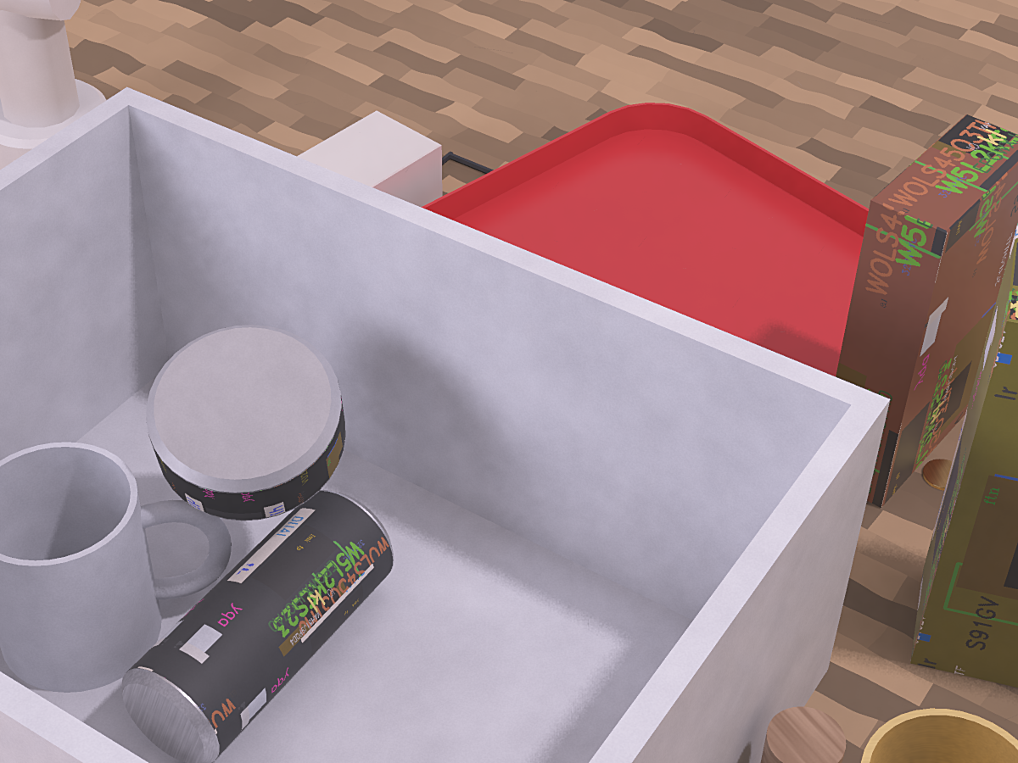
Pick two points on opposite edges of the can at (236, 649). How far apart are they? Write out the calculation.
Actual span ≈ 13.9 cm
Endpoints: (148, 738), (372, 514)
Apparent span = √((372 - 148)² + (738 - 514)²) = 317 px
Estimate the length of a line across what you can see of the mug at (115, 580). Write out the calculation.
Actual span ≈ 10.3 cm
Endpoints: (115, 455), (115, 680)
Apparent span = 680 - 455 = 225 px
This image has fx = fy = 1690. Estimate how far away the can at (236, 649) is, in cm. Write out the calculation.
Depth = focal length · actual span / apparent span = 1690 · 13.9 / 317 = 74.1 cm
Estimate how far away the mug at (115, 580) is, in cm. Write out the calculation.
Depth = focal length · actual span / apparent span = 1690 · 10.3 / 225 = 77.4 cm
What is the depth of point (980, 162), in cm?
77.5
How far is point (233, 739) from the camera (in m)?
0.719
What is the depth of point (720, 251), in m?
1.003
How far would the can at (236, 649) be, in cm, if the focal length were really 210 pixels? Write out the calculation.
Depth = focal length · actual span / apparent span = 210 · 13.9 / 317 = 9.2 cm
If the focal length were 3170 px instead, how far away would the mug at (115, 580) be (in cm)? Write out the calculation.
Depth = focal length · actual span / apparent span = 3170 · 10.3 / 225 = 145.1 cm
